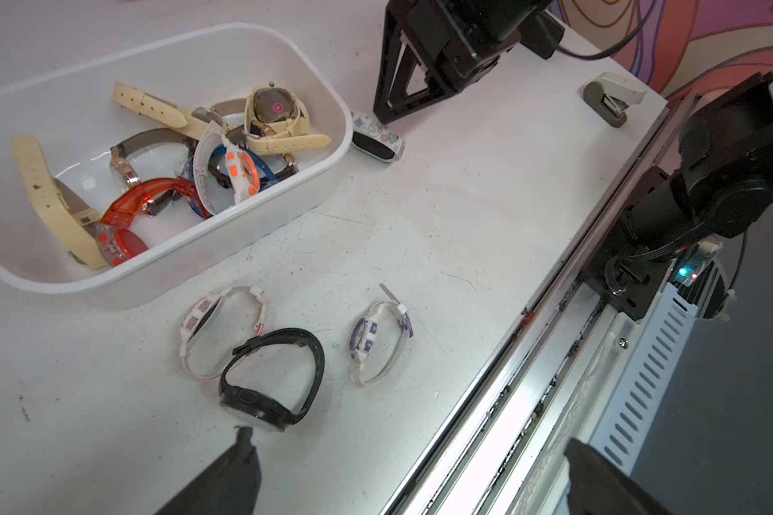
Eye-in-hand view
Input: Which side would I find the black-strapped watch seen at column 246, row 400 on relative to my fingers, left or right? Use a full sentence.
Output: Relative to my fingers, the black-strapped watch seen at column 246, row 400 is on my left.
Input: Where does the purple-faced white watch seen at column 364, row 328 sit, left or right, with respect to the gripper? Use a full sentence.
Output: Measured against the claw, the purple-faced white watch seen at column 364, row 328 lies left.
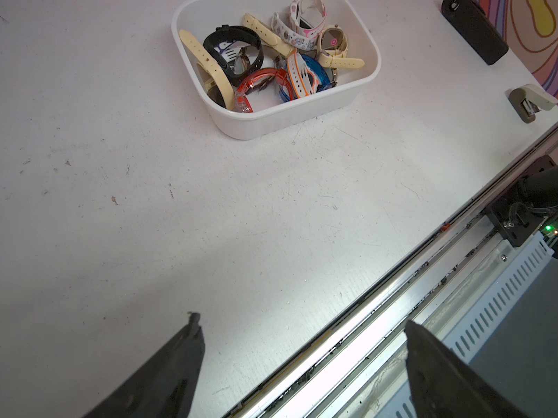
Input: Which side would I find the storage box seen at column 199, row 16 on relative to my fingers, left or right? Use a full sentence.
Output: Relative to my fingers, the storage box seen at column 199, row 16 is on my left.
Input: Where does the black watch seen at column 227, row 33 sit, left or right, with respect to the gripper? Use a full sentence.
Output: Measured against the claw, the black watch seen at column 227, row 33 lies left.
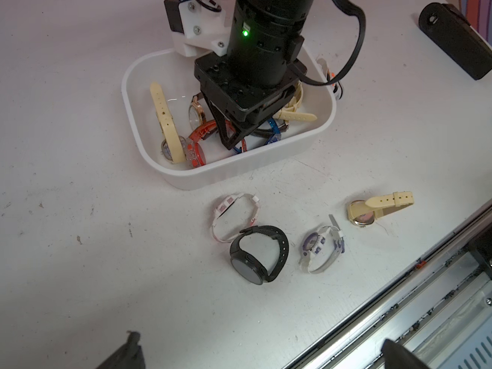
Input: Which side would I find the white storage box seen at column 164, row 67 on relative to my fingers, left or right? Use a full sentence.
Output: Relative to my fingers, the white storage box seen at column 164, row 67 is on my left.
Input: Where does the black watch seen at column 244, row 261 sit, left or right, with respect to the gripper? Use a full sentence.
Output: Measured against the claw, the black watch seen at column 244, row 261 lies left.
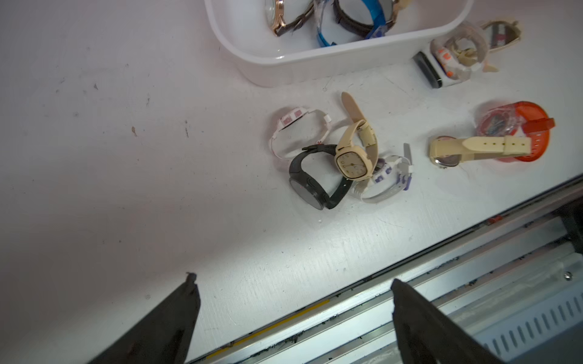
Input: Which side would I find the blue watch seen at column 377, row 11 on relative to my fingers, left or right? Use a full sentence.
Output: Relative to my fingers, the blue watch seen at column 377, row 11 is on my right.
